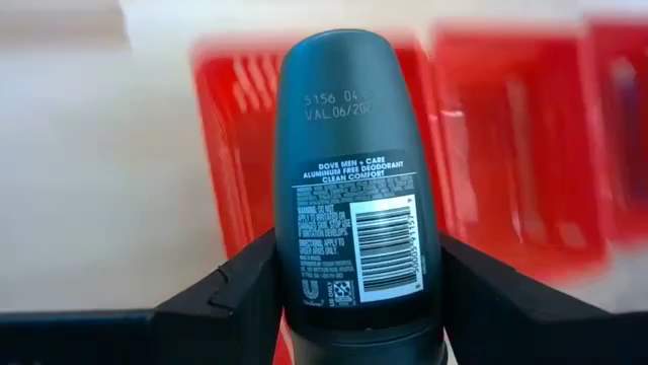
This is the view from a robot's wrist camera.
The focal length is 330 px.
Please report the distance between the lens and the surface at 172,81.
18.4 cm or so.
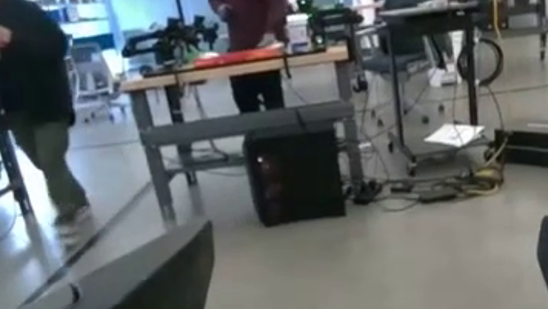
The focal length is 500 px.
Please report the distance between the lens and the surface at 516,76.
506.8 cm or so.
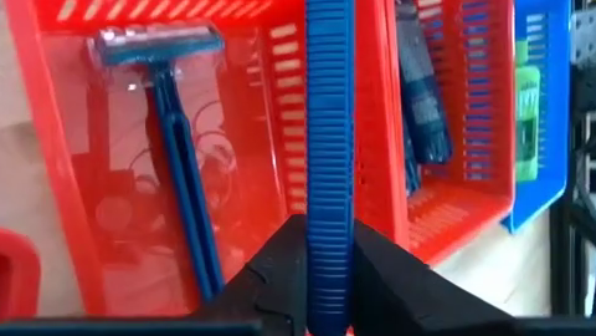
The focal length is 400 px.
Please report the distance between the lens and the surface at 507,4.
21.6 cm or so.
